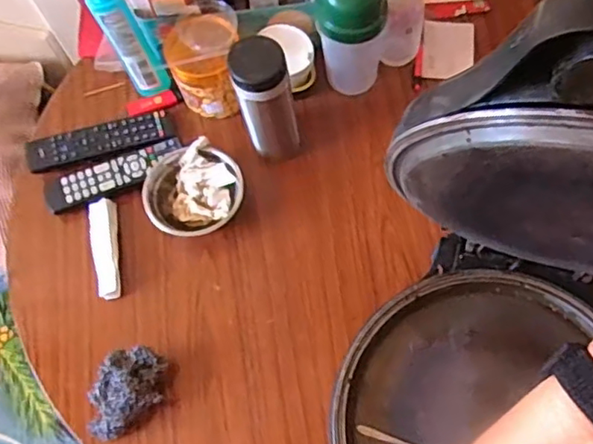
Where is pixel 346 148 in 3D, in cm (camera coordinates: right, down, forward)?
(7.2, -9.9, 80.4)

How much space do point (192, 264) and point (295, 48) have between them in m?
0.32

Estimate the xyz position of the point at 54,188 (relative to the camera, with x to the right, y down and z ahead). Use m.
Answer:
(-0.306, -0.039, 0.787)

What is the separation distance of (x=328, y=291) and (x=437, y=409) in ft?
0.66

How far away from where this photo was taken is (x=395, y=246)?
0.74 metres

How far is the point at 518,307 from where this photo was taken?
642 millimetres

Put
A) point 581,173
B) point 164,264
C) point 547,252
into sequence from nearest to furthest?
point 581,173 → point 547,252 → point 164,264

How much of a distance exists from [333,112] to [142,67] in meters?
0.26

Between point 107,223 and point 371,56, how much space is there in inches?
16.22

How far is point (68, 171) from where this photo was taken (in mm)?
794

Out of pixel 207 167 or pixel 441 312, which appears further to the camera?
pixel 207 167

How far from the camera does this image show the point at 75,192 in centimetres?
78.5

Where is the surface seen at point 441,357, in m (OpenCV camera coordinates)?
(0.165, 0.153, 0.628)

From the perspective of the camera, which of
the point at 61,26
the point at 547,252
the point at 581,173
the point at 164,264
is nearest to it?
the point at 581,173

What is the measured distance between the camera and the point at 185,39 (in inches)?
30.74

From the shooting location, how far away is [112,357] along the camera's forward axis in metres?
0.67

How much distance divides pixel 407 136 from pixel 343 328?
1.105 feet

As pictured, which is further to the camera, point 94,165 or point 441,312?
point 94,165

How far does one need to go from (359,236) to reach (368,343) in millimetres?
166

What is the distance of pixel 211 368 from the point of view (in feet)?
2.29

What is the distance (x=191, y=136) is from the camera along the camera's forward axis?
2.693 ft

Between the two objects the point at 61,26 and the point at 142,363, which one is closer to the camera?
the point at 142,363

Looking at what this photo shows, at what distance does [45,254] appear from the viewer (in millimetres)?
770
